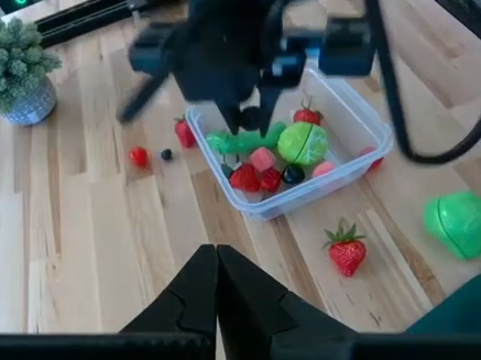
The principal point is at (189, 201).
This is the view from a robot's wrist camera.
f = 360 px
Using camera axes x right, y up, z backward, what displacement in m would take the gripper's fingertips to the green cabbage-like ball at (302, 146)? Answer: [0.114, 0.079, -0.280]
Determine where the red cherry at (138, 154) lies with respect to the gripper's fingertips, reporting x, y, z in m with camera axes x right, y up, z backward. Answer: [-0.076, 0.081, -0.355]
